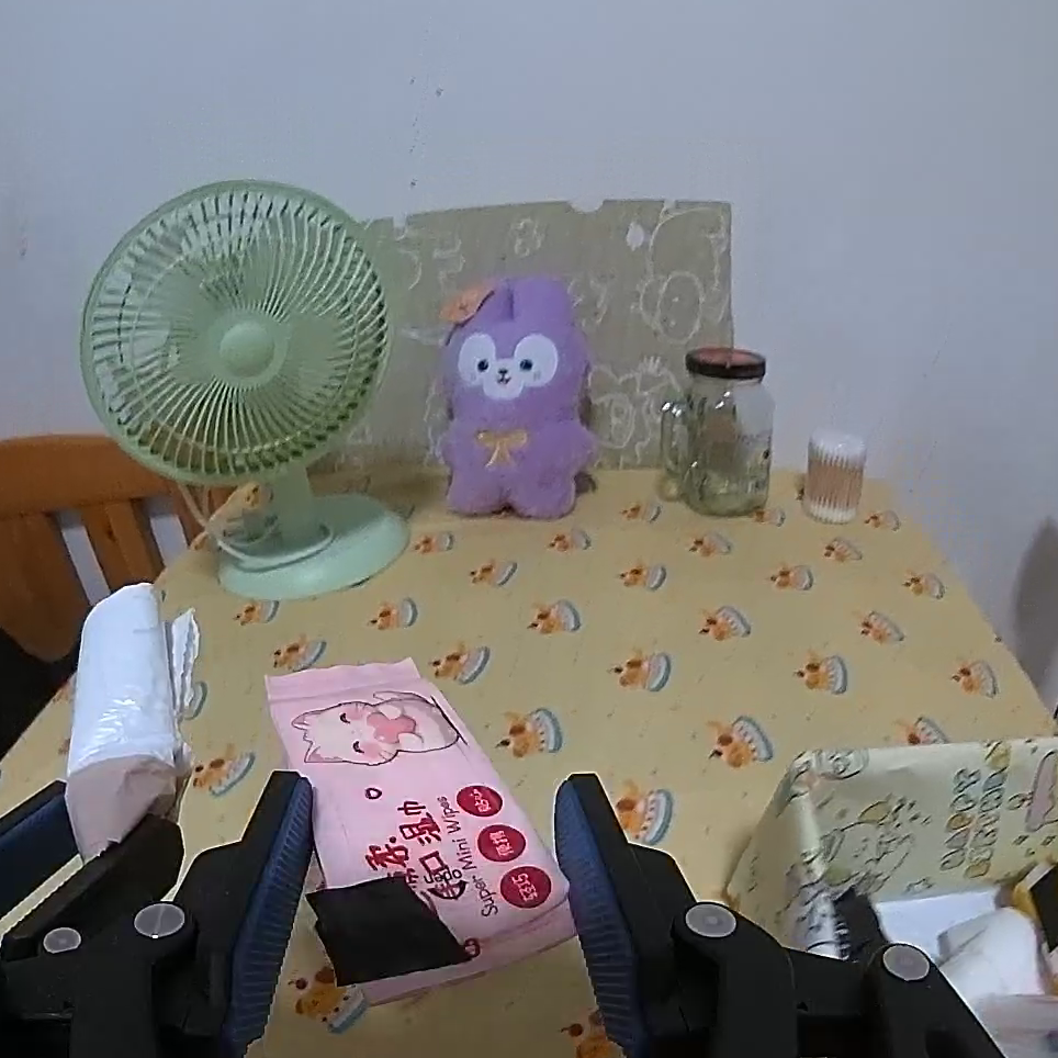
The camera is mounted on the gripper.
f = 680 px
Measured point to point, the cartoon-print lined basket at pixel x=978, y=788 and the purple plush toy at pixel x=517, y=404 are 467 mm apart.
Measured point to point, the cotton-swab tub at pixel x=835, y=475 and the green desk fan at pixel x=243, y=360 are 488 mm apart.
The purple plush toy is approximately 124 mm in width.
